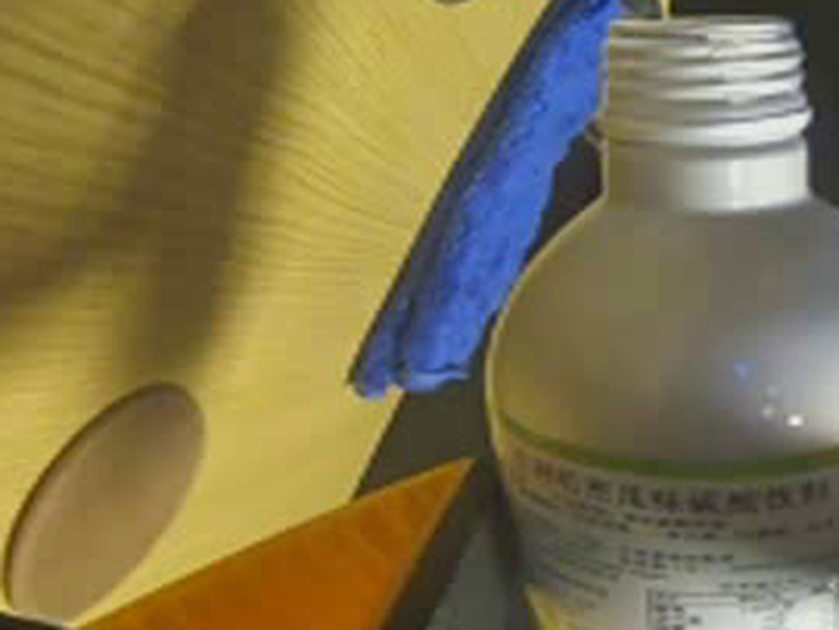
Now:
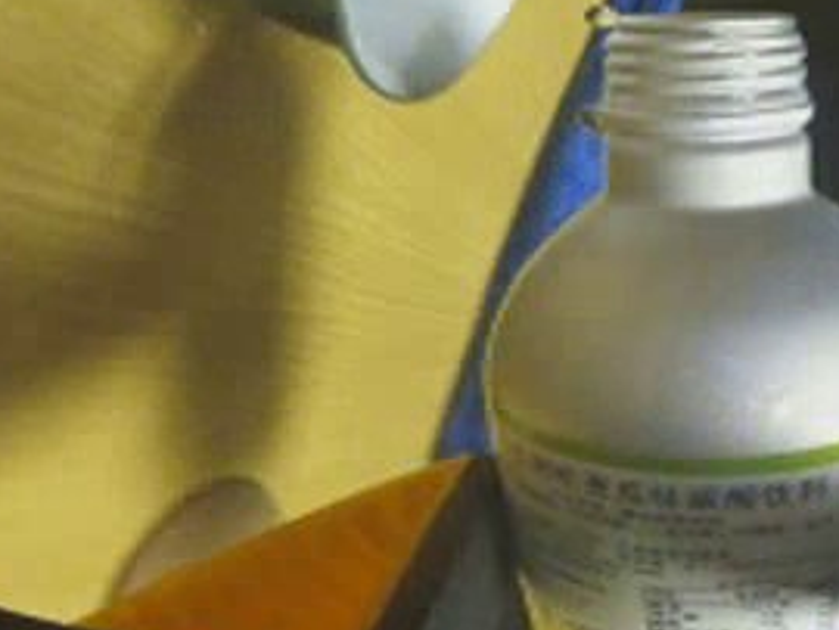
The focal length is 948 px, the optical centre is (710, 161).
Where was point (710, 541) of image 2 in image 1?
moved
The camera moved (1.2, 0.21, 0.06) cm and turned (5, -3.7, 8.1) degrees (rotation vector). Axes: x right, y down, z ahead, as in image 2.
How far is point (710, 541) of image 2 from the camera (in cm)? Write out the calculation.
Same point in image 1: it moved, so can't triangulate
Depth ≈ 11.0 cm
